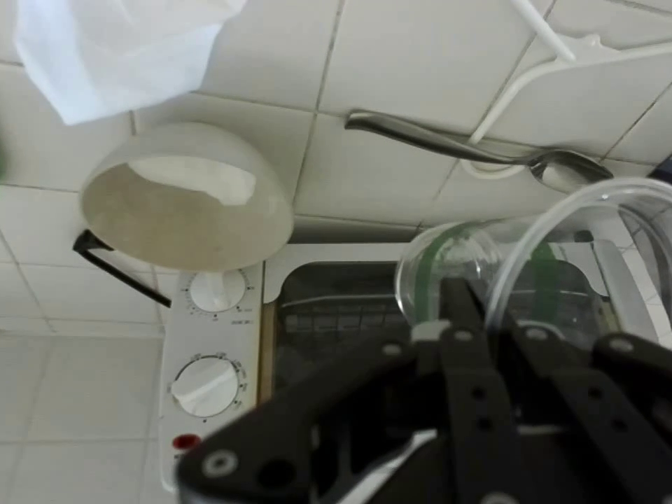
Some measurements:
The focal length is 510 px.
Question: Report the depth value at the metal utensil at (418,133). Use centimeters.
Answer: 34.3 centimeters.

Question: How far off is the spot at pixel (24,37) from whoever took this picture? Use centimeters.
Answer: 22.9 centimeters.

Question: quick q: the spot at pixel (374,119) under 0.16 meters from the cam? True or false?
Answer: False.

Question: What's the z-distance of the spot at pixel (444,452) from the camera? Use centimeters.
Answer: 8.6 centimeters.

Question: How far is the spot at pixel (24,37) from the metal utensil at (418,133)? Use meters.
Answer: 0.219 meters.

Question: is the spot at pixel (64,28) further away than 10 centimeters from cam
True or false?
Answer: True.

